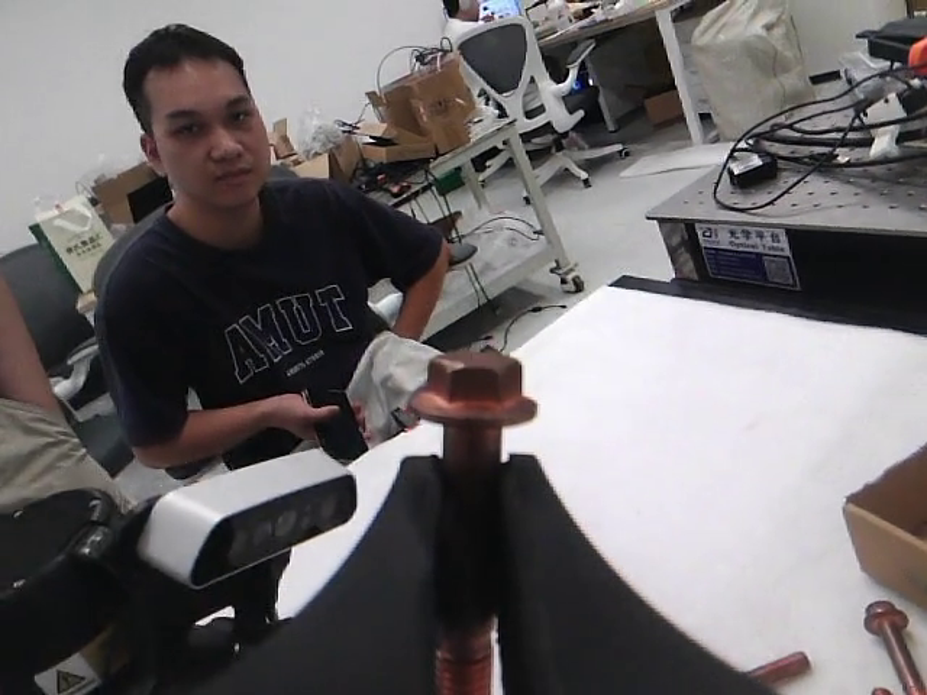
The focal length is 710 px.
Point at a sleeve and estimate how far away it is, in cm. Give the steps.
Position in the image: (139, 340)
Edge pixels: (130, 288), (159, 443)
Apparent size = sqrt((159 - 130)**2 + (443 - 288)**2) = 158 px
Physical size ~ 23.7 cm
Depth = focal length * physical size / apparent size = 710 * 23.7 / 158 = 106.5 cm
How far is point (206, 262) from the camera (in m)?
1.071
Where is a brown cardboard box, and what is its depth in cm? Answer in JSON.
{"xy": [887, 514], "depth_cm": 37.4}
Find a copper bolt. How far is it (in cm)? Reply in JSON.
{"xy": [887, 621], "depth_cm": 35.3}
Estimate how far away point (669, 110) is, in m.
3.452
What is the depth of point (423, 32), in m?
3.645
